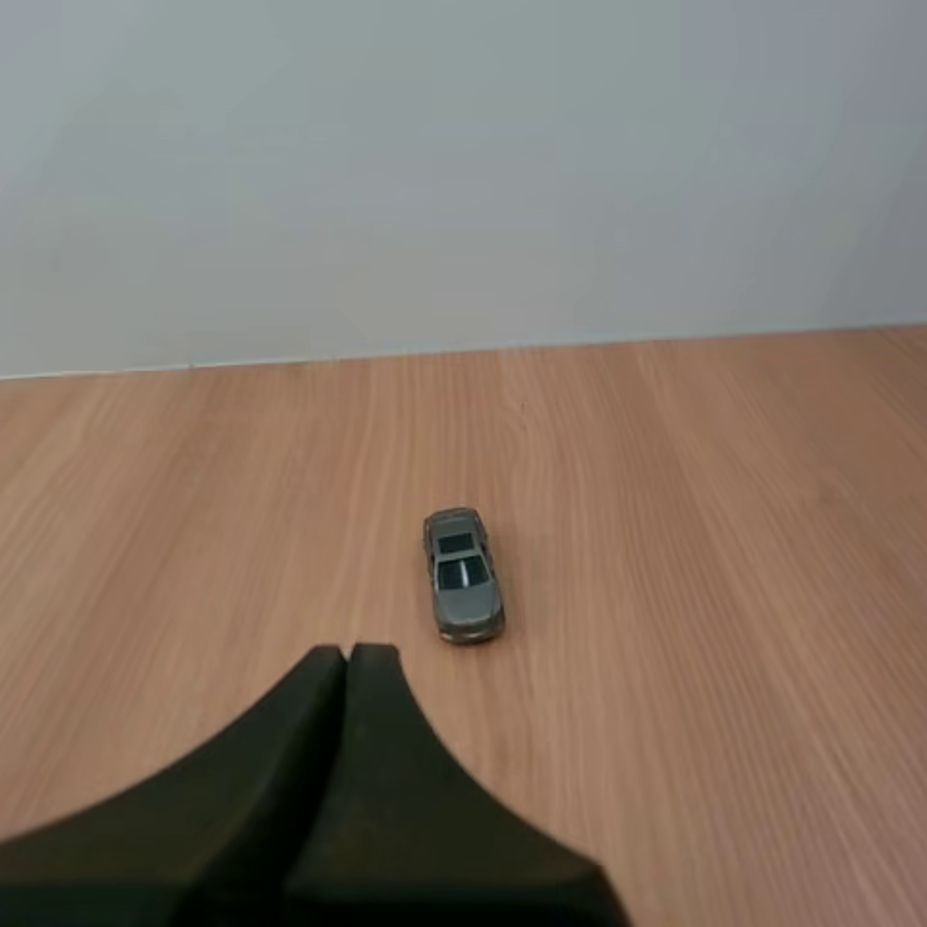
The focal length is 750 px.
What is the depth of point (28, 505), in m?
0.38
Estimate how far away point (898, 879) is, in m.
0.20
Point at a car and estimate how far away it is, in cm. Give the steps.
Pixel: (468, 609)
Endpoints: (432, 581), (492, 569)
Apparent size = √((492 - 432)² + (581 - 569)²) = 61 px
Physical size ≈ 2.4 cm
Distance = focal length × physical size / apparent size = 750 × 2.4 / 61 = 29.5 cm
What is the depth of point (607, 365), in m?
0.45
